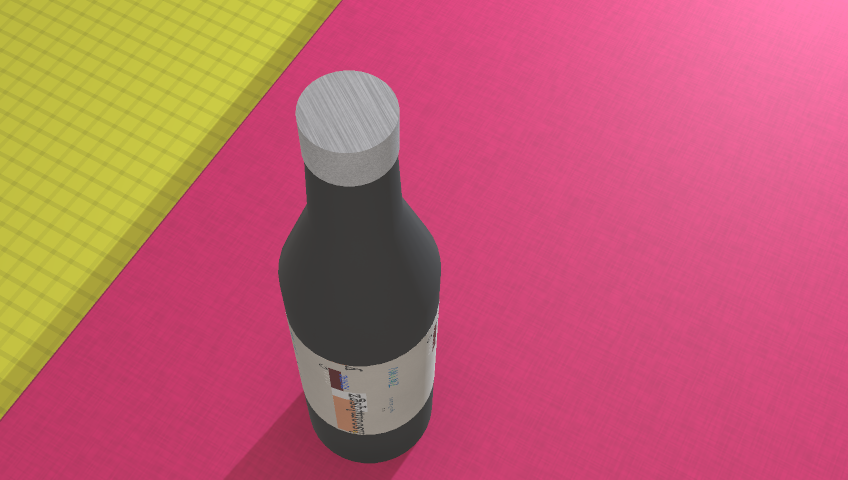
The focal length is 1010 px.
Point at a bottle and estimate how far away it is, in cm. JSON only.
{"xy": [360, 275], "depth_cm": 33.6}
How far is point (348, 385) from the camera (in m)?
0.393
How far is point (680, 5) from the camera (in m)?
0.626
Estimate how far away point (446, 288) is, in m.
0.523
